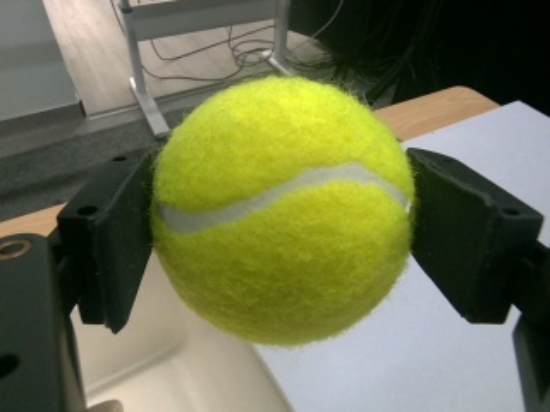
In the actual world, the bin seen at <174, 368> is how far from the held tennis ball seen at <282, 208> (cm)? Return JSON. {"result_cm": 27.0}
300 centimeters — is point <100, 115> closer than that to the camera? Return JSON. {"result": true}
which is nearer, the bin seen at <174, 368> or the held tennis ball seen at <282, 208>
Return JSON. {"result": "held tennis ball"}
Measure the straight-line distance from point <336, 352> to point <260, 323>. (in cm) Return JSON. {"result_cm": 26.5}
